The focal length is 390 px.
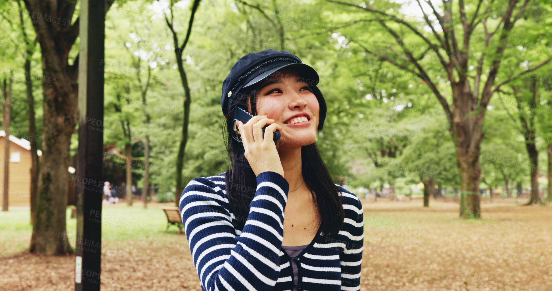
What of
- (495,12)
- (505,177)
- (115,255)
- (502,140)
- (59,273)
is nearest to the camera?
(59,273)

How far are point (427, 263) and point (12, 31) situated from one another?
49.2ft

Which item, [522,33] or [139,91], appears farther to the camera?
[139,91]

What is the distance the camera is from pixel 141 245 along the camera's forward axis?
1213 cm

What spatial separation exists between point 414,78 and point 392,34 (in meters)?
3.34

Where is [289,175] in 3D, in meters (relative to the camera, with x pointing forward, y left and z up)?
(1.79, -0.06, -0.14)

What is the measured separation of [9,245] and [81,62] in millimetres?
10720

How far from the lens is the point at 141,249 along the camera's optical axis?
449 inches

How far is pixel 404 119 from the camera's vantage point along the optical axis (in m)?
25.0

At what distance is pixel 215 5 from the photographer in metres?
19.7

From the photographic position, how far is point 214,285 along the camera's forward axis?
1260 millimetres

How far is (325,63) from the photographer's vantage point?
21500 mm

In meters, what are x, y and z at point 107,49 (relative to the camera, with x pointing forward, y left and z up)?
(25.20, 10.99, 6.24)

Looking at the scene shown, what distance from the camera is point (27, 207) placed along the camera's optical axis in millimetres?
30281

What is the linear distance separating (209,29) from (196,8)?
9.79 m

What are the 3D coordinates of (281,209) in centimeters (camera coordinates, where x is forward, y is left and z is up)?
(135, -2, -23)

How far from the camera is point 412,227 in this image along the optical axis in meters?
16.2

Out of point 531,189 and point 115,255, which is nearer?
point 115,255

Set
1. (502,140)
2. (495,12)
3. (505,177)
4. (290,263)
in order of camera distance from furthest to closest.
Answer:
1. (505,177)
2. (502,140)
3. (495,12)
4. (290,263)

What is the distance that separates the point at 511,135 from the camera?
22.2 metres

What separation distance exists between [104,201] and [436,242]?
31.0 metres

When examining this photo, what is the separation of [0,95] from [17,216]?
23.7ft
